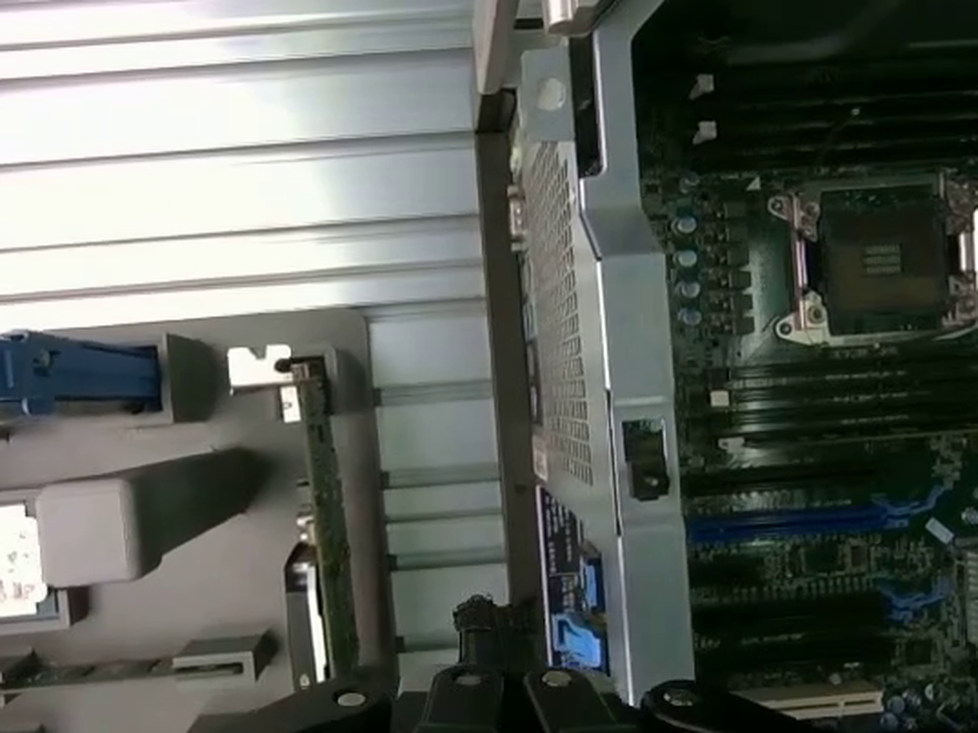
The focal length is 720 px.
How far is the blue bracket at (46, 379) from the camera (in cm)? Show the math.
Actual span: about 2.4 cm
Edge pixels: (46, 335), (46, 413)
Span in the image = 413 - 335 = 78 px
Depth = focal length * actual span / span in the image = 720 * 2.4 / 78 = 22.2 cm
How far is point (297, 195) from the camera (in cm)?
34.0
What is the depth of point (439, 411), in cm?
34.3
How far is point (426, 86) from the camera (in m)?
0.339
